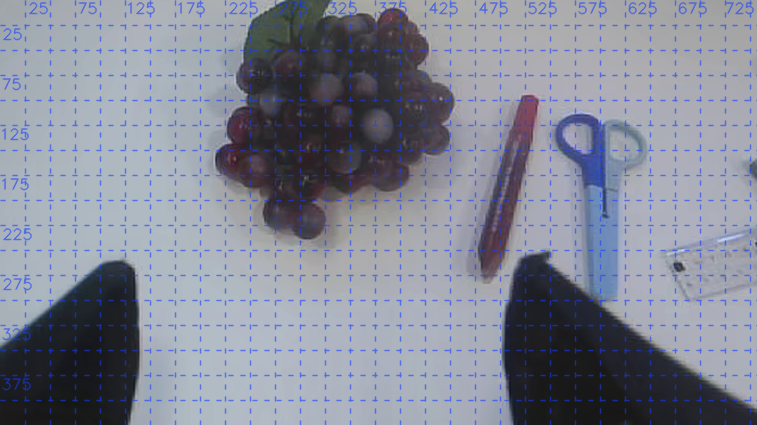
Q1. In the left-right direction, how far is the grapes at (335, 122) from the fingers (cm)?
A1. It's 1.0 cm to the right.

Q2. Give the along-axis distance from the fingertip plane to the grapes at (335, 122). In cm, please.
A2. Close to 24.3 cm.

